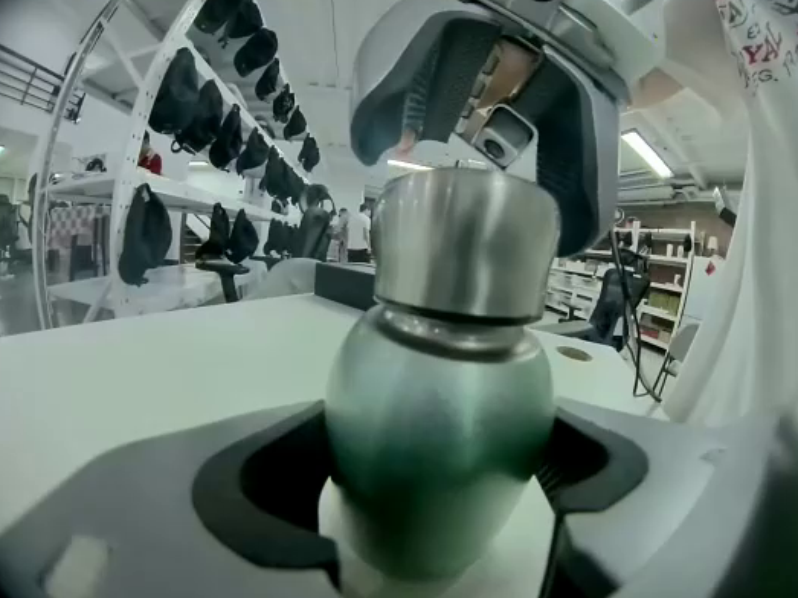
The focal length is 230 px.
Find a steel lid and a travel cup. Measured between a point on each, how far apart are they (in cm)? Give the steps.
Steel lid: pixel (460, 249), depth ~ 5.8 cm
Travel cup: pixel (438, 438), depth ~ 5.7 cm
Offset in the image plane ~ 5.2 cm
Depth offset = 5.8 - 5.7 = 0.1 cm
Distance = sqrt(offset in the image plane**2 + depth offset**2) = sqrt(5.2**2 + 0.1**2) = 5.2 cm
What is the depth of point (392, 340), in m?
0.065
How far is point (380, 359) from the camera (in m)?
0.064
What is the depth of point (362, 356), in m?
0.068
